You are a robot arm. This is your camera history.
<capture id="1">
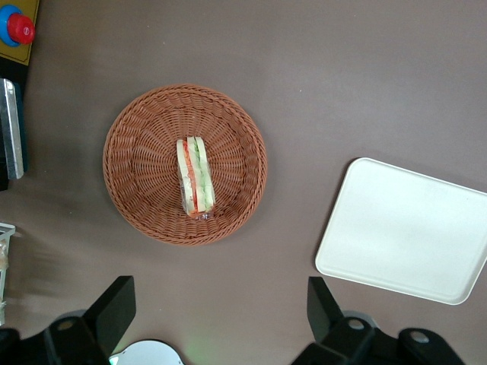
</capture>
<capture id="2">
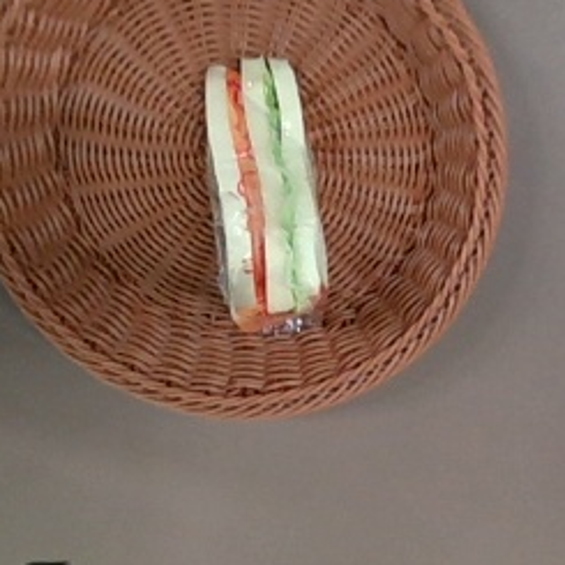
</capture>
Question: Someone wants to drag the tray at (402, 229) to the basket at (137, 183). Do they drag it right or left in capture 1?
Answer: left

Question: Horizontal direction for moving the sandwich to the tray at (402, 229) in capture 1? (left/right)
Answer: right

